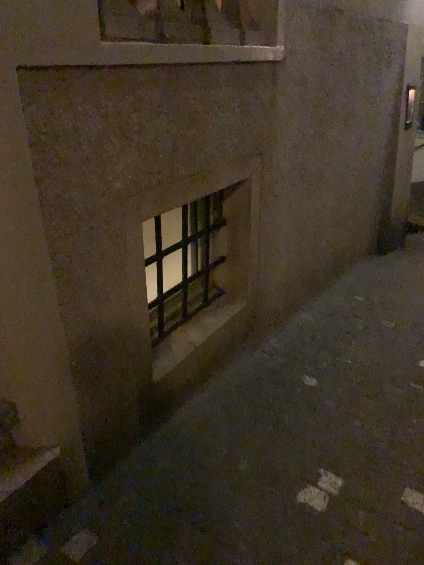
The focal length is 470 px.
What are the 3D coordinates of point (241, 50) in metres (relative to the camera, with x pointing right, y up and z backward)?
(0.12, 0.90, -1.87)

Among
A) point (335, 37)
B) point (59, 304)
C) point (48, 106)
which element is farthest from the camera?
point (335, 37)

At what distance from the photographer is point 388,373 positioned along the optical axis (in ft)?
8.77

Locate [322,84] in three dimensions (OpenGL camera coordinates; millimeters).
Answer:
(675, 1168, -2844)

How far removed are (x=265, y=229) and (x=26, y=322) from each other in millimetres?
1536

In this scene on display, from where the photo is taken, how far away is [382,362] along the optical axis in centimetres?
279

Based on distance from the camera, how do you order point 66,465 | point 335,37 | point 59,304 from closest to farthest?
1. point 59,304
2. point 66,465
3. point 335,37

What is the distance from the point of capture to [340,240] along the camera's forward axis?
3922 millimetres

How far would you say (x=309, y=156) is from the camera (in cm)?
290

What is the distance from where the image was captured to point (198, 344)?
2213mm

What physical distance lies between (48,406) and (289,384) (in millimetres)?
1388

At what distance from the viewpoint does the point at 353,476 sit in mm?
1864

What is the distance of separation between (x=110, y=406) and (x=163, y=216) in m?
0.79

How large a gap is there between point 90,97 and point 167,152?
408 mm

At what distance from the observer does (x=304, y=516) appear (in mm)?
1649

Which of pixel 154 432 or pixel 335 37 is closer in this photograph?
pixel 154 432

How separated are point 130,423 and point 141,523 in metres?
0.35

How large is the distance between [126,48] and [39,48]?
12.6 inches

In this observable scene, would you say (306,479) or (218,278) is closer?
(306,479)

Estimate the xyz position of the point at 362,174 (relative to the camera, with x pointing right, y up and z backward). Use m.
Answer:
(1.34, 0.91, -4.16)

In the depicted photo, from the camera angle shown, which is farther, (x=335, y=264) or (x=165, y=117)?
(x=335, y=264)

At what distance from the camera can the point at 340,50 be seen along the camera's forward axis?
299cm

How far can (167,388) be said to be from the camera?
81.1 inches
